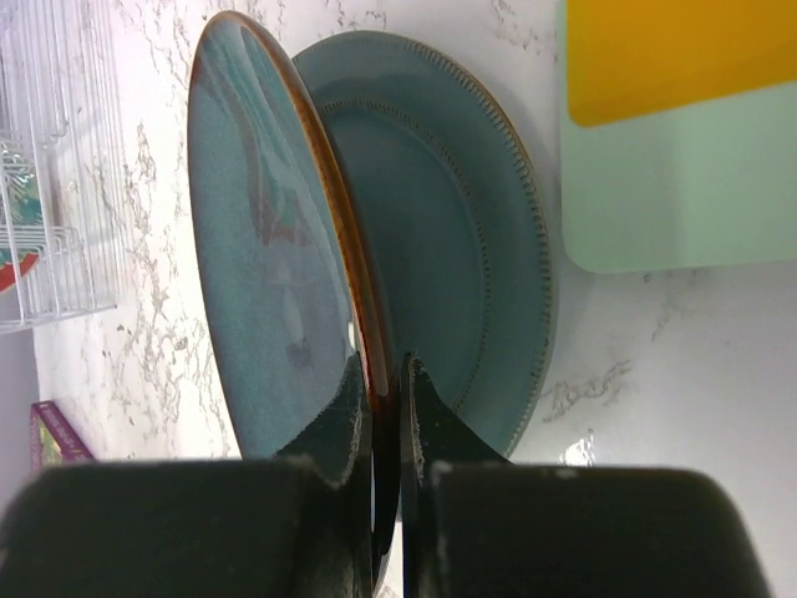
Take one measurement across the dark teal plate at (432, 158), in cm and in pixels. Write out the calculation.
True size ≈ 16.1 cm
Opposite edges: (385, 33), (522, 430)
Size in pixels = √((522 - 385)² + (430 - 33)²) = 420 px
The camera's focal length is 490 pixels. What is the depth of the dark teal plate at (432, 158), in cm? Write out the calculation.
Depth = focal length · true size / size in pixels = 490 · 16.1 / 420 = 18.8 cm
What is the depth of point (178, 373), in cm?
39.1
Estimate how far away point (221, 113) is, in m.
0.205
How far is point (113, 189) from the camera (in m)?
0.447
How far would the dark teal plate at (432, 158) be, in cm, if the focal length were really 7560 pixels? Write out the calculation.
Depth = focal length · true size / size in pixels = 7560 · 16.1 / 420 = 289.8 cm
